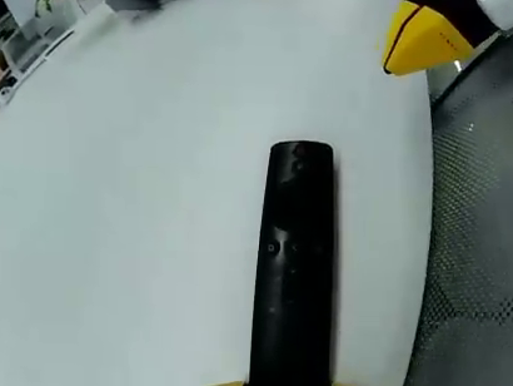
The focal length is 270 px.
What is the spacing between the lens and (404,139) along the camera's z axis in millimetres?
164

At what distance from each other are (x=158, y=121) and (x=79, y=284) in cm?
14.5

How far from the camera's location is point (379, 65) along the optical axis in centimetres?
21.1

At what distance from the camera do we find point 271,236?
0.419 ft

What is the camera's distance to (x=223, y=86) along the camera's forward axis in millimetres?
221

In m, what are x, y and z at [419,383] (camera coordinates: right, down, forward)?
(0.085, 0.096, 0.092)

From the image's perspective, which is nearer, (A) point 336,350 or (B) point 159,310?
(A) point 336,350

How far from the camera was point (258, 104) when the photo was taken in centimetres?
20.1

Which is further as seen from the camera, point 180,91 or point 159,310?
point 180,91

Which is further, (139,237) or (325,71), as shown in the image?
(325,71)

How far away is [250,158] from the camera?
0.175 meters

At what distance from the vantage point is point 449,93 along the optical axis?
0.541 ft

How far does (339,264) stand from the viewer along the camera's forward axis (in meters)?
0.132

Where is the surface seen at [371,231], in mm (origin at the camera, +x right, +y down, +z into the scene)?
(64, 20, 138)

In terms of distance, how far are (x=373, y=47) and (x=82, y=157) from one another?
1.007 feet

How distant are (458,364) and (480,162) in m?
0.127

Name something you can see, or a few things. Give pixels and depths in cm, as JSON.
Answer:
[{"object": "white round tabletop", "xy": [104, 218], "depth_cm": 17.7}, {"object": "long black plastic remote control", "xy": [291, 281], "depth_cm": 11.6}]

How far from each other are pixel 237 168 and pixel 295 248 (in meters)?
0.074
